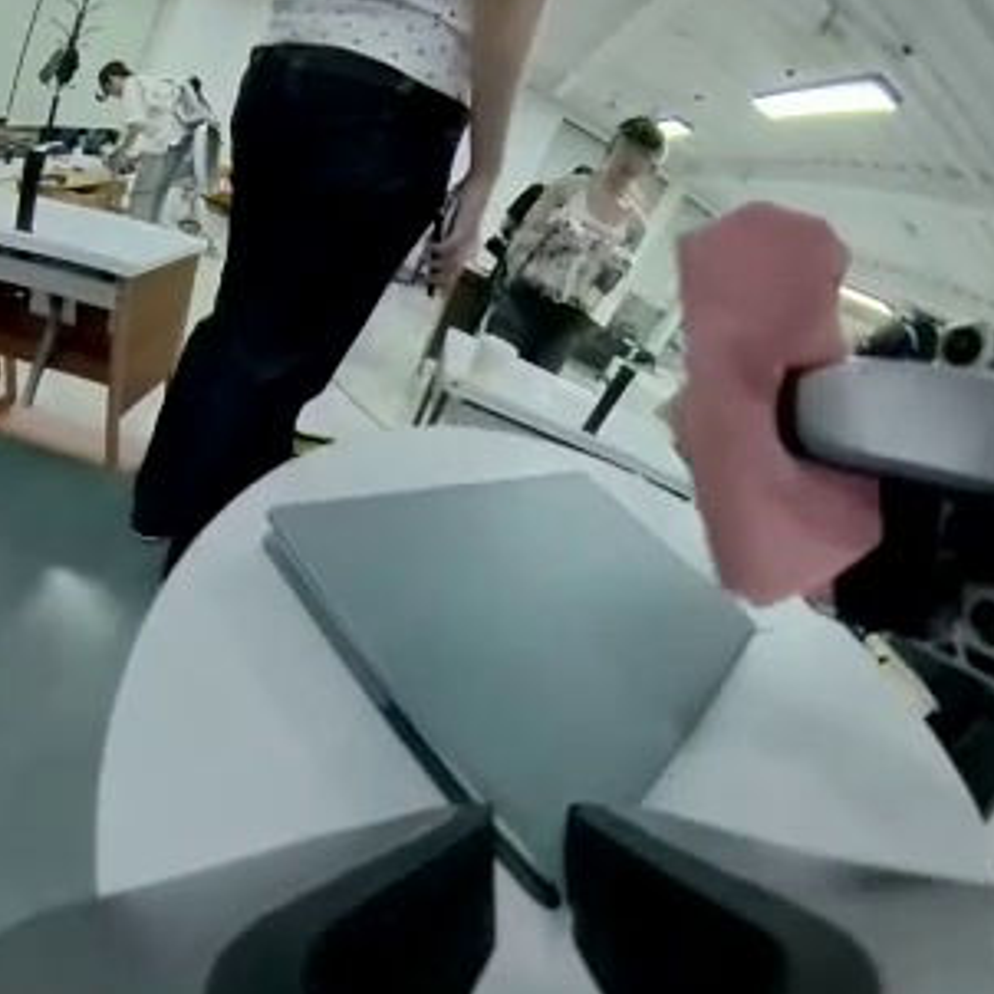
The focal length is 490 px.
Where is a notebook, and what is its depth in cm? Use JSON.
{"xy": [511, 613], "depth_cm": 19.2}
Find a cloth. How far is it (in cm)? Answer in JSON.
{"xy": [758, 393], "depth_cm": 11.0}
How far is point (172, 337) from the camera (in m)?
1.12
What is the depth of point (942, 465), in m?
0.10
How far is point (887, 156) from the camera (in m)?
2.38
